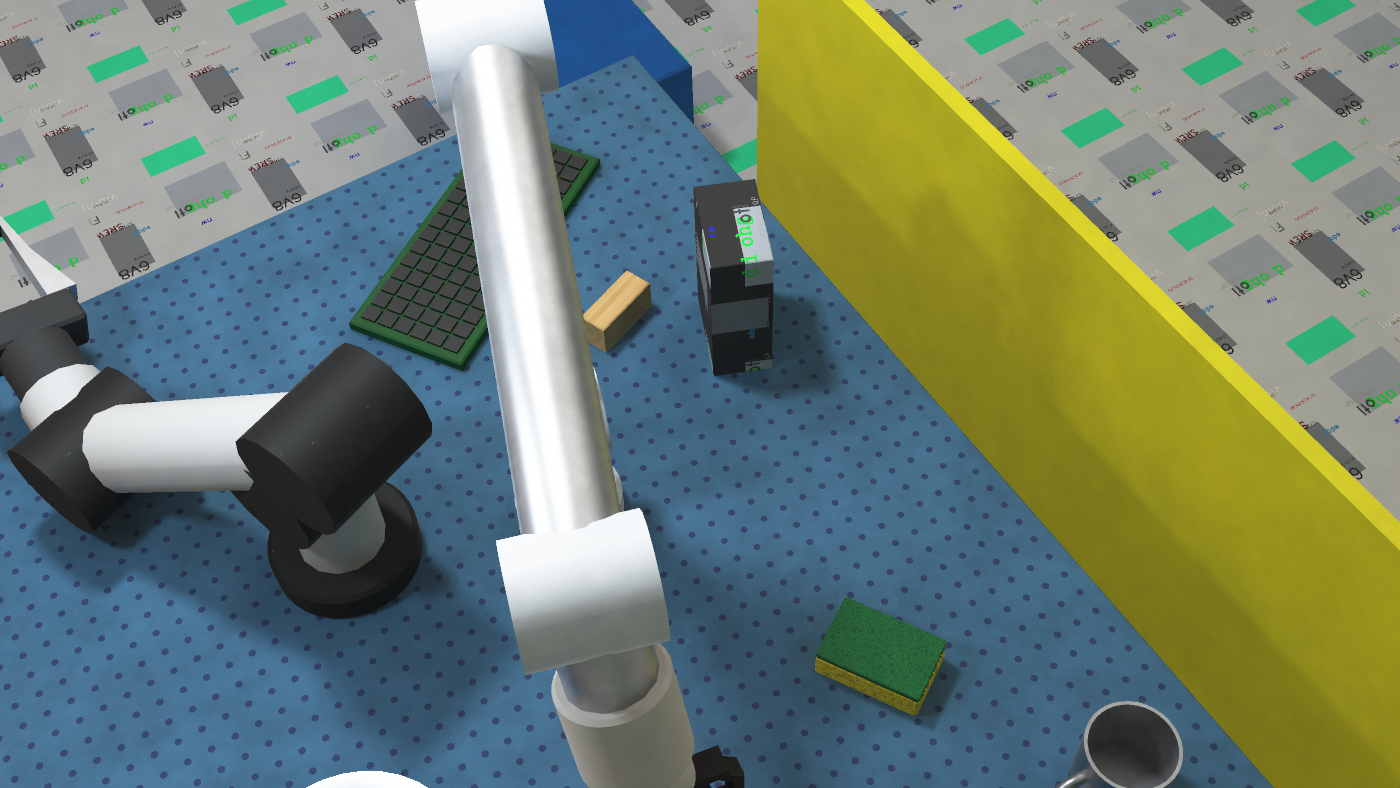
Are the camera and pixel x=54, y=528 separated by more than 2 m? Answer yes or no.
no
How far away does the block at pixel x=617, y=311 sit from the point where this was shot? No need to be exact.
1.6 m
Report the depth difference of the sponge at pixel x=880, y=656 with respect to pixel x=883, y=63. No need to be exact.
-0.4 m
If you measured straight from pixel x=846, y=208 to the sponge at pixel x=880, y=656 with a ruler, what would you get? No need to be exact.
0.7 m
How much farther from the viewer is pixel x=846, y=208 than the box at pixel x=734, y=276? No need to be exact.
0.5 m
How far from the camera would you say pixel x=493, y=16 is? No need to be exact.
1.1 m
